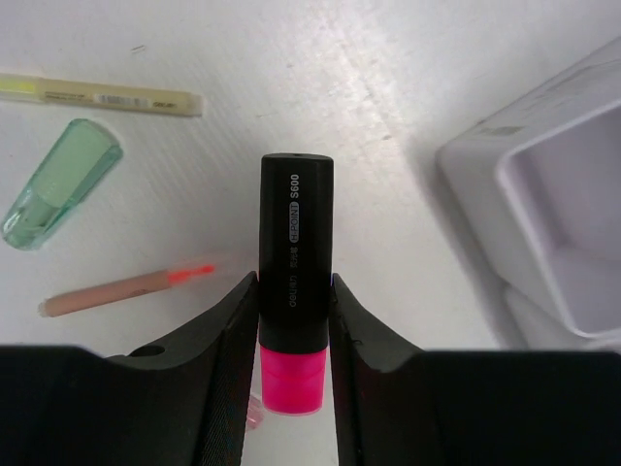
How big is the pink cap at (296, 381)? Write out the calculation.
Actual size ≈ 2.3 cm
Endpoints: (262, 380), (323, 382)
Apparent size = sqrt((323 - 262)^2 + (382 - 380)^2) = 61 px
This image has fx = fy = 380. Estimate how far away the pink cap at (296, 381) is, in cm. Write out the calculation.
Depth = focal length * actual size / apparent size = 380 * 2.3 / 61 = 14.3 cm
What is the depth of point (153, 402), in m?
0.05
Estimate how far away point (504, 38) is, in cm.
19.8
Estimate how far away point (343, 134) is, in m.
0.21
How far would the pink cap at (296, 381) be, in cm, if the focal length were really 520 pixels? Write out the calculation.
Depth = focal length * actual size / apparent size = 520 * 2.3 / 61 = 19.6 cm
